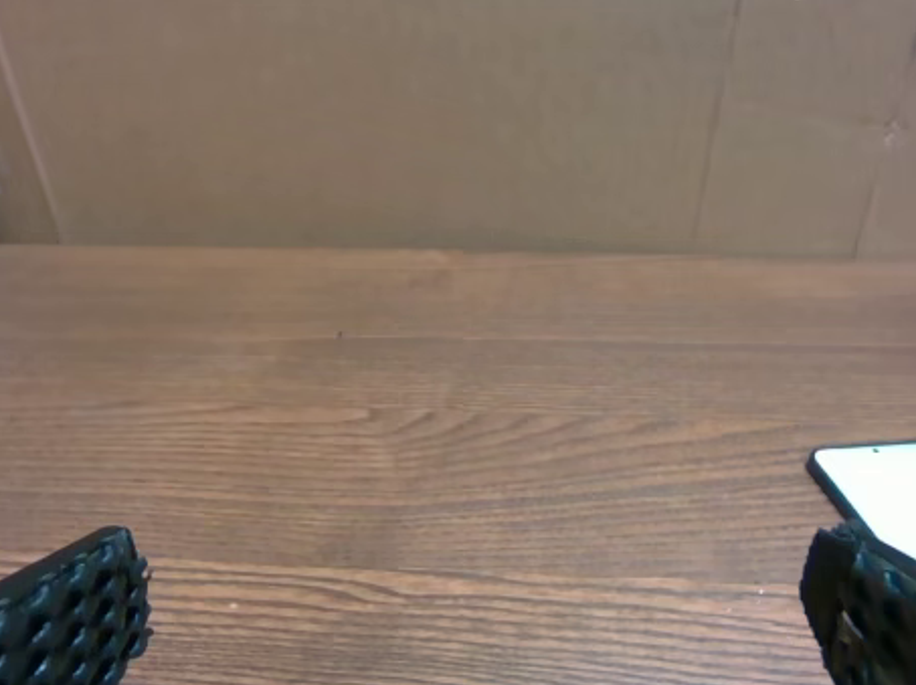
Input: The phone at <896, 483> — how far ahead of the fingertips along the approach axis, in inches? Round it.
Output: ~8 in.
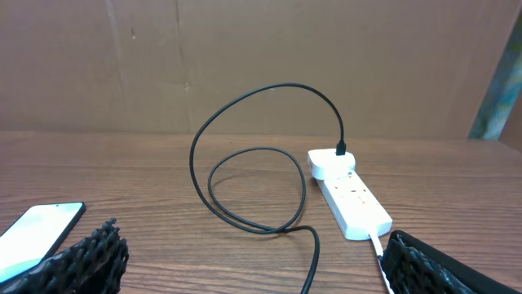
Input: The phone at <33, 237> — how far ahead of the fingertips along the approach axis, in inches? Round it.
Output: ~7 in.
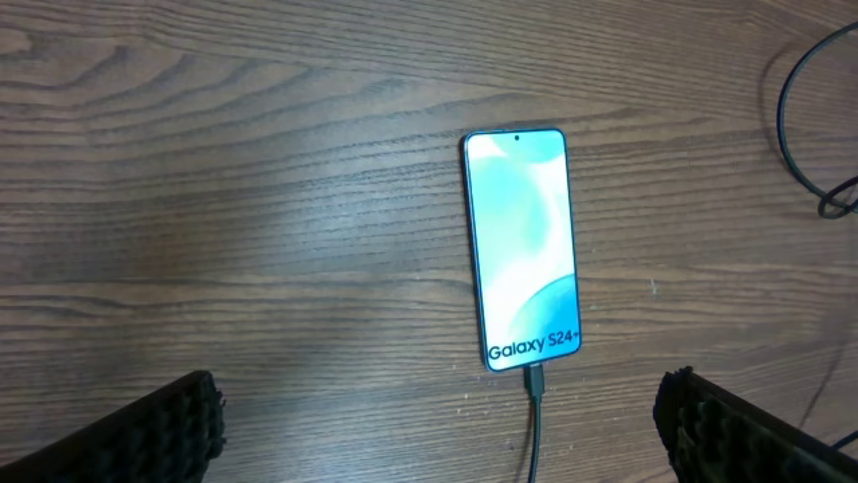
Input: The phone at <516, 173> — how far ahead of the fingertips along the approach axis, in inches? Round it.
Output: ~8 in.
